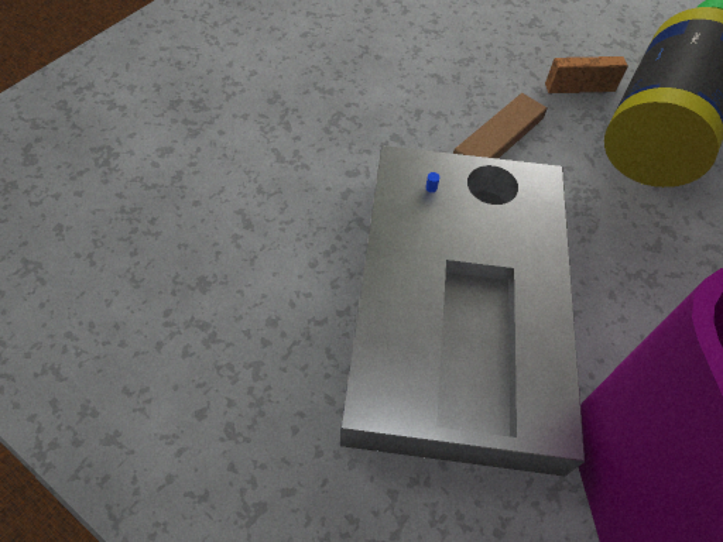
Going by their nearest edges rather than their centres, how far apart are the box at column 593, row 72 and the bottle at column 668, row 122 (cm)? 0.7 cm
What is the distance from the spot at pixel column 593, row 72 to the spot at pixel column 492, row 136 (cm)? 10.1 cm
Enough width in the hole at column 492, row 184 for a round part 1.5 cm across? yes
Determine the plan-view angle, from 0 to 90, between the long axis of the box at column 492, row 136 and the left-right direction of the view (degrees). 47 deg
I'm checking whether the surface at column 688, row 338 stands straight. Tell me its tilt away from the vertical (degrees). 0 deg
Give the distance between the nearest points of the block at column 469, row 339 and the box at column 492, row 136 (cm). 0.8 cm
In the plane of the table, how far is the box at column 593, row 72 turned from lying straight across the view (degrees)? 5 deg
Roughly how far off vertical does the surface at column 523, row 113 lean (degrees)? 90 deg
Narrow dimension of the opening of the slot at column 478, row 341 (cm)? 3.8 cm
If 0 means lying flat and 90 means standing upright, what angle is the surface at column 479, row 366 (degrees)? 0 deg
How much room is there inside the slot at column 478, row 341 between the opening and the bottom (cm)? 1.3 cm
